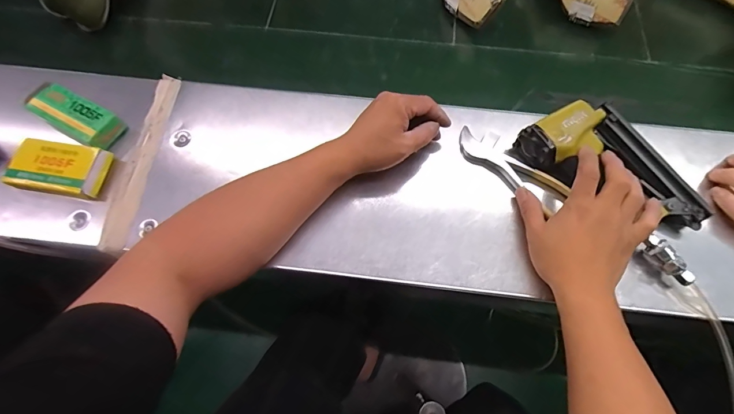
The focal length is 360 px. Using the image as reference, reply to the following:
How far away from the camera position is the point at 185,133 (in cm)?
47.3

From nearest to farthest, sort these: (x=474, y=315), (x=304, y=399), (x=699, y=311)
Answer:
1. (x=699, y=311)
2. (x=304, y=399)
3. (x=474, y=315)

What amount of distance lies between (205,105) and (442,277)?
37.8cm

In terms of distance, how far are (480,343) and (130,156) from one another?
0.971 m

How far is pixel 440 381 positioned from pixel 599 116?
2.767ft

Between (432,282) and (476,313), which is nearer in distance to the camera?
(432,282)

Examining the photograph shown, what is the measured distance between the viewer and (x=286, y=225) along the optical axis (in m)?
0.385

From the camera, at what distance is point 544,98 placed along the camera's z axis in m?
0.540

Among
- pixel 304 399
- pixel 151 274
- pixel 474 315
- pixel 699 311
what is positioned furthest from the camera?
pixel 474 315

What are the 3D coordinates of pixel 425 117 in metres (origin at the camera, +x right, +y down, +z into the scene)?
(0.069, -0.105, 0.418)

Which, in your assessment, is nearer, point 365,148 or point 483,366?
point 365,148

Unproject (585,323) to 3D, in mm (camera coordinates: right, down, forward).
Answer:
(199, 106, 325)

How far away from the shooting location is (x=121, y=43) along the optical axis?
0.654m

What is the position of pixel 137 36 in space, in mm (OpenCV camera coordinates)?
(-439, -326, 683)

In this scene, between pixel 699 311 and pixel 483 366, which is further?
pixel 483 366

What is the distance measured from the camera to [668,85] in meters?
0.570

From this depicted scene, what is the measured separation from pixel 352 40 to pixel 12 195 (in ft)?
1.669

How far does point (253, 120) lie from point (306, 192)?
162 mm

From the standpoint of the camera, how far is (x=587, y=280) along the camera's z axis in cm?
34.6

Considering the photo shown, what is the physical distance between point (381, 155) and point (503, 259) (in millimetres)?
185

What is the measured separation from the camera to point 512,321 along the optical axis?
103.3 centimetres

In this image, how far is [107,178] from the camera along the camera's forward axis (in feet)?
1.459

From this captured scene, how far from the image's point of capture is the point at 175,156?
46.5cm
